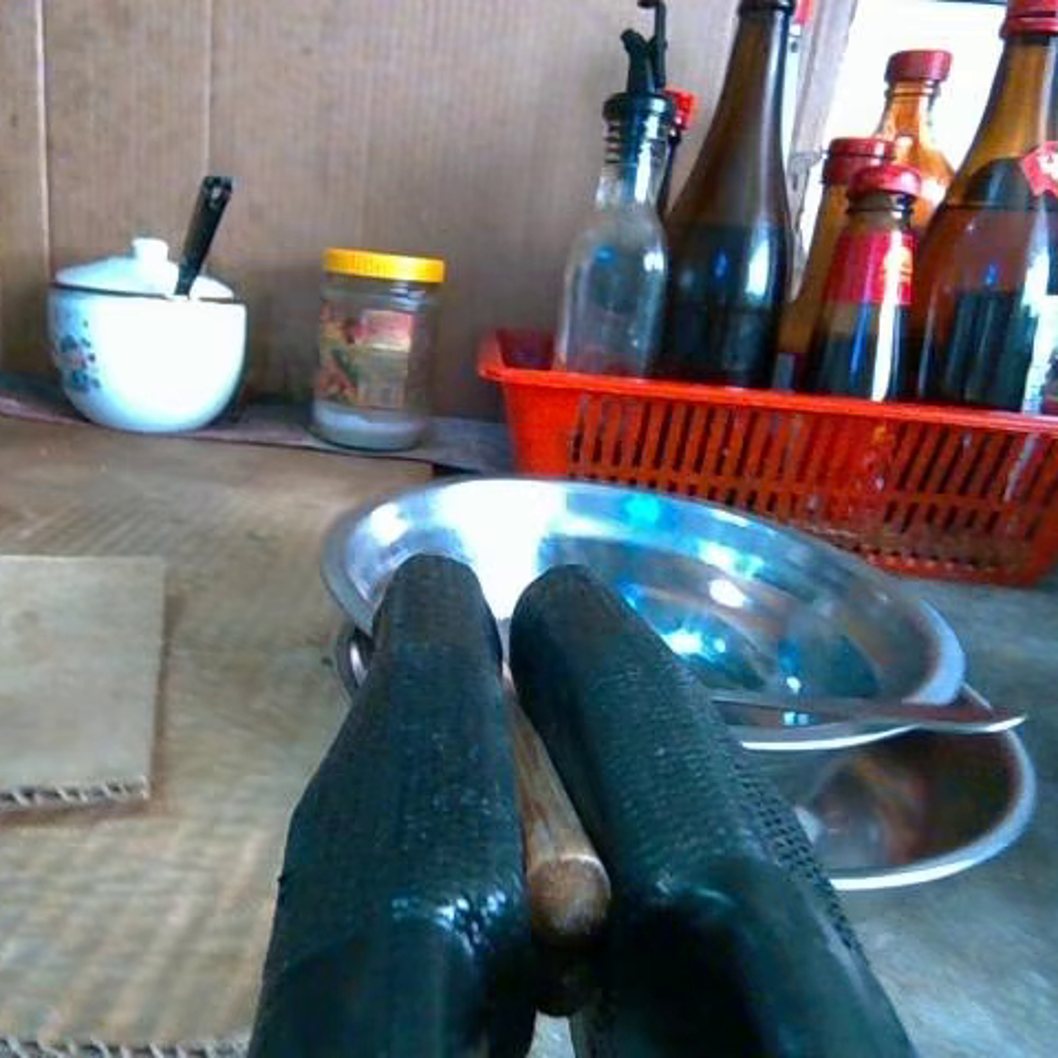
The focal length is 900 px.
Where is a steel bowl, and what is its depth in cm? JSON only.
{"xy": [774, 616], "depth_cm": 24.8}
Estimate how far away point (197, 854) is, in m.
0.17
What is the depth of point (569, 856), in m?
0.06
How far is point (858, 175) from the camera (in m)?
0.40
